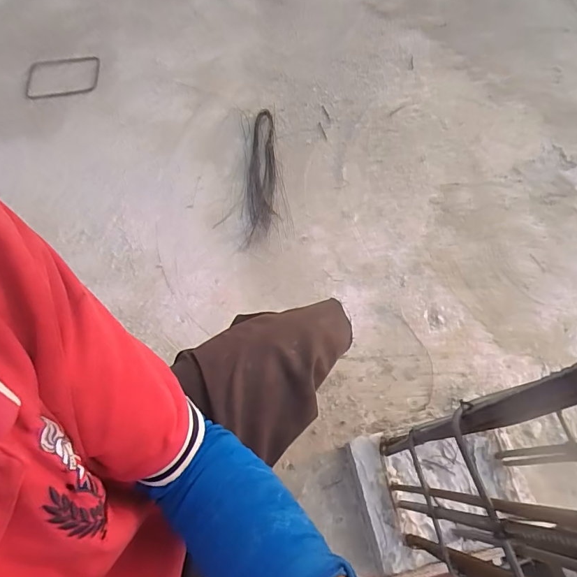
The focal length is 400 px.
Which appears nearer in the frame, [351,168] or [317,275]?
[317,275]

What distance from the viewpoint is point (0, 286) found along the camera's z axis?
21.6 cm

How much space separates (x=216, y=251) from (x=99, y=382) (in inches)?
30.31

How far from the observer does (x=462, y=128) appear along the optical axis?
114.2cm

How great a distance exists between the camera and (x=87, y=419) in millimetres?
251

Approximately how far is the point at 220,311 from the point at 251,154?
1.669 ft

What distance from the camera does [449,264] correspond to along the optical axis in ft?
3.109

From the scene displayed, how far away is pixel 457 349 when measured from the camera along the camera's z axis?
2.837 feet

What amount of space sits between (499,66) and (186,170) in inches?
39.92

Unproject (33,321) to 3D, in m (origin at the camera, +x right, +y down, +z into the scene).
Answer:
(-0.141, 0.018, 0.226)

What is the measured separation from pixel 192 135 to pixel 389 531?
1171 millimetres

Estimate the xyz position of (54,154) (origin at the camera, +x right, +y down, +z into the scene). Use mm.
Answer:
(-666, -382, 1169)

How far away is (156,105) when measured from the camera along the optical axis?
141.2 centimetres

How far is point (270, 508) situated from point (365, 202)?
2.917ft

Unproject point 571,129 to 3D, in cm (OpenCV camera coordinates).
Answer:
(84.5, -47.4, 117.8)

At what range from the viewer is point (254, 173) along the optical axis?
1133mm

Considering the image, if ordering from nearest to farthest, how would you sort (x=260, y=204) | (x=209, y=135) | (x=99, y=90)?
(x=260, y=204) < (x=209, y=135) < (x=99, y=90)

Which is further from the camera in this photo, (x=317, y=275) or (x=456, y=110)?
(x=456, y=110)

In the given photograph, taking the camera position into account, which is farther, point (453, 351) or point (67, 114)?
point (67, 114)

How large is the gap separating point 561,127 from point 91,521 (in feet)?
4.797

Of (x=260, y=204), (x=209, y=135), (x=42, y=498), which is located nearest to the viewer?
(x=42, y=498)

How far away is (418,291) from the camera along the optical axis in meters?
0.924

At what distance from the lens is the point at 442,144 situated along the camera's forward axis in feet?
3.683
